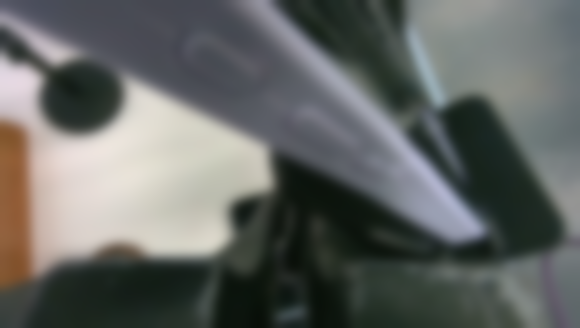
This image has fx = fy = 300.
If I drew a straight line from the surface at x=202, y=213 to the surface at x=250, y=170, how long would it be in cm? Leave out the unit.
8.5
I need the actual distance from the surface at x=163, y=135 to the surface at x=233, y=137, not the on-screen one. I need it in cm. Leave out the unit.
9.8
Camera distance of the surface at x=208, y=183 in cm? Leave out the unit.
40.9
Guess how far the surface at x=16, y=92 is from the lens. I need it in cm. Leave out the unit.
44.0
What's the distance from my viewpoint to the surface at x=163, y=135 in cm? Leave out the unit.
42.4
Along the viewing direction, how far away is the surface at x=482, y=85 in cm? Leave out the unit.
42.9
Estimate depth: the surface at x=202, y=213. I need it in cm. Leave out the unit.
40.1
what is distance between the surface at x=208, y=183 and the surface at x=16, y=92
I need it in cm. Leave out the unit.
31.6
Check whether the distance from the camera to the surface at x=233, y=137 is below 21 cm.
nope
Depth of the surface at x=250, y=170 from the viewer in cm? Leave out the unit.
41.2
